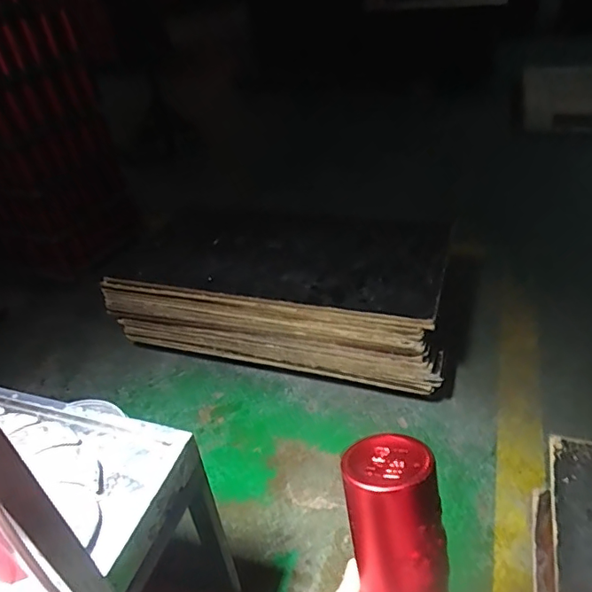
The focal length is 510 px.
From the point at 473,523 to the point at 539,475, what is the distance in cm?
24.3

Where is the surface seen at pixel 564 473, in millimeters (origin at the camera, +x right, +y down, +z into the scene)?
(594, 392, 1118)

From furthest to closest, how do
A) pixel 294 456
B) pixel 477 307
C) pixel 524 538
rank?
pixel 477 307, pixel 294 456, pixel 524 538

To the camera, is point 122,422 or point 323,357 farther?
point 323,357

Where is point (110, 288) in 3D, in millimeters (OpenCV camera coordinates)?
(-654, -27, 1784)

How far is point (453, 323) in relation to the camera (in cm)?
191.1

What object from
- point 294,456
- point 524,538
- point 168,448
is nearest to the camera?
point 168,448

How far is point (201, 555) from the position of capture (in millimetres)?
1383

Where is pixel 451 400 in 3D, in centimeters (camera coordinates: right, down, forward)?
(52.6, 35.2, 171.2)

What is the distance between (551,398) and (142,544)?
1.43 meters

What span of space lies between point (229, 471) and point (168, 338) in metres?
0.55

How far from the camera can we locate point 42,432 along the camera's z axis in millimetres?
879

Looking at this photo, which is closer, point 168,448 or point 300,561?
point 168,448

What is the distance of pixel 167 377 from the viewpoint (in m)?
1.90

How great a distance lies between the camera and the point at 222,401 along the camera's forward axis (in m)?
1.79

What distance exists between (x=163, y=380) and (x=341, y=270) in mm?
780

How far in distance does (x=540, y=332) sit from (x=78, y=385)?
1.78 m

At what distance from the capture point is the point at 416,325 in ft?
4.91

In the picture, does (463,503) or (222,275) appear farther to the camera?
(222,275)

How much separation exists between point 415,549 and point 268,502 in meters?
1.13

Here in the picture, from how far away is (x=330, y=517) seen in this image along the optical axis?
1.46 metres

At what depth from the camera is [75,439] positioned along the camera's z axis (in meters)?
0.87

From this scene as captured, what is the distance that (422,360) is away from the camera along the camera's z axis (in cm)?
156.1
